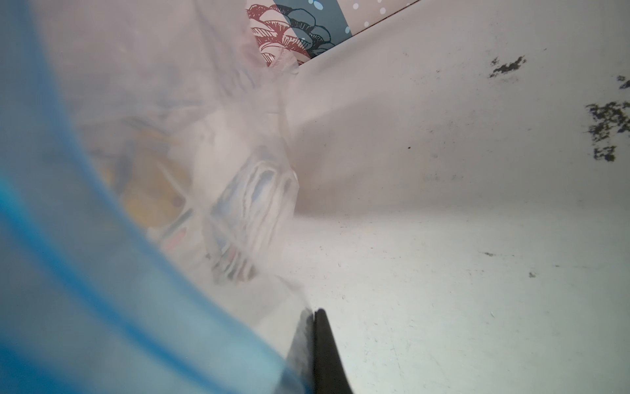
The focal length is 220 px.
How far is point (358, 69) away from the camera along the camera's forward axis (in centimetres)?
33.0

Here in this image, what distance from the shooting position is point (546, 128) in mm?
194

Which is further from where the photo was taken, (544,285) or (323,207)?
(323,207)

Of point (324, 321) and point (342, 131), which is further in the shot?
point (342, 131)

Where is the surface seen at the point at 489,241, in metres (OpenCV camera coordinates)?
(0.157, 0.039, 0.197)

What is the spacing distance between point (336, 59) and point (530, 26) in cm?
23.3

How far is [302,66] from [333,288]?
1.176ft

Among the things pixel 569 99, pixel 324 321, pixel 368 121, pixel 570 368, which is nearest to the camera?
pixel 324 321

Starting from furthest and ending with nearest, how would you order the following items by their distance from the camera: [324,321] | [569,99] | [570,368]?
[569,99] → [570,368] → [324,321]

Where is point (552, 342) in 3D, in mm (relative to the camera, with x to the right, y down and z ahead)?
(176, 102, 162)

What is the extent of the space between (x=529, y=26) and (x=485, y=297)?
253 millimetres

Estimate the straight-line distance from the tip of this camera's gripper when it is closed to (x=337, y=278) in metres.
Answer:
0.179

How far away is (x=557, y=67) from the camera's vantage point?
20.1 cm

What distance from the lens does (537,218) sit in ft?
0.601

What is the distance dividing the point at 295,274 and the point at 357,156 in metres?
0.170

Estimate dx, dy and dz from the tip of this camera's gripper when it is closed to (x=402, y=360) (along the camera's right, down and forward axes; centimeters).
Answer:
(8.4, 9.7, 11.5)

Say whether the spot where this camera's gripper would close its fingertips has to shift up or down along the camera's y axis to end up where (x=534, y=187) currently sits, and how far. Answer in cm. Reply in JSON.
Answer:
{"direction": "up", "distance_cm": 5.6}

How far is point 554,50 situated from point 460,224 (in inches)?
6.85

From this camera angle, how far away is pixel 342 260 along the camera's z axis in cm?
26.9

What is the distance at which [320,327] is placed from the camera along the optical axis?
0.080 meters

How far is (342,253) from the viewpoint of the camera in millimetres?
271

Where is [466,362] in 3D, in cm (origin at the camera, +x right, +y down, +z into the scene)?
(12.9, 13.2, 18.5)

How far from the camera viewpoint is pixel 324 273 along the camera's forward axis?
0.277 meters

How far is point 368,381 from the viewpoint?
0.727 ft

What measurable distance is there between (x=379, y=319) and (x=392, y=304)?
0.021 metres

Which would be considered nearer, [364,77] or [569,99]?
[569,99]
